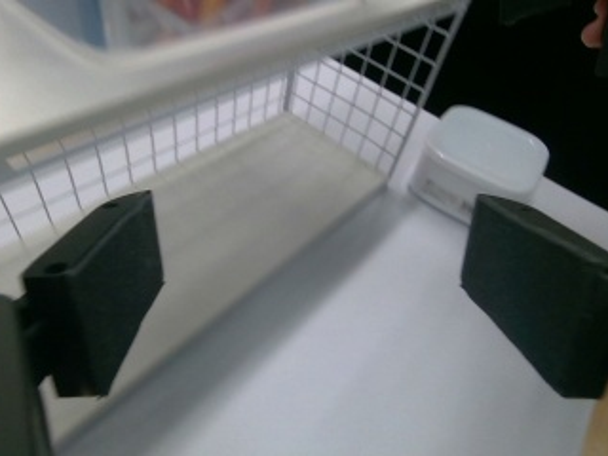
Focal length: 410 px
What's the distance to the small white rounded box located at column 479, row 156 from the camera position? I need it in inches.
Approx. 16.3 inches
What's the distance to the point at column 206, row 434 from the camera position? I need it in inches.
Approx. 10.1 inches
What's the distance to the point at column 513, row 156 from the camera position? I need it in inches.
Approx. 16.7 inches
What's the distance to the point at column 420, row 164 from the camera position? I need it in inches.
Approx. 17.0 inches
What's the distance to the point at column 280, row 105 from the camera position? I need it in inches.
Approx. 20.2 inches
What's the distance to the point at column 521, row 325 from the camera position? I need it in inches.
Approx. 3.6 inches
